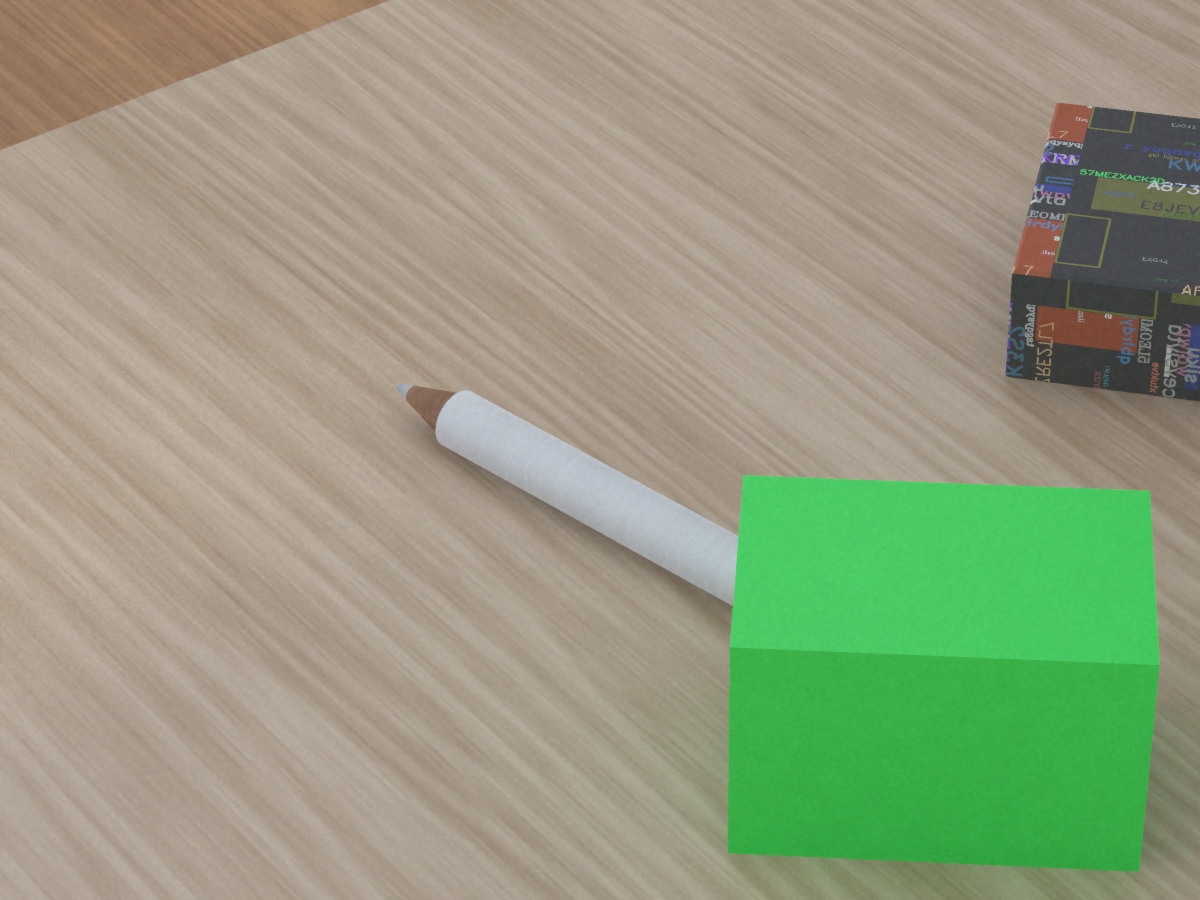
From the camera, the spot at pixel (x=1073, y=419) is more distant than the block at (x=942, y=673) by 14.0cm.
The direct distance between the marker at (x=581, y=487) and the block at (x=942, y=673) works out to 12.8cm.
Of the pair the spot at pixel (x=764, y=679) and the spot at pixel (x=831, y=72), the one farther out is the spot at pixel (x=831, y=72).
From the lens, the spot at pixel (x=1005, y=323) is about 88.3cm away.
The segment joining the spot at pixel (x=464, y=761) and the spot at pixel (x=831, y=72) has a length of 26.7cm.
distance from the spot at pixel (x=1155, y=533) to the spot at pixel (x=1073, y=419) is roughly 4.2cm
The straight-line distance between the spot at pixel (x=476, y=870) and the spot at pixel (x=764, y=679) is 7.1cm.
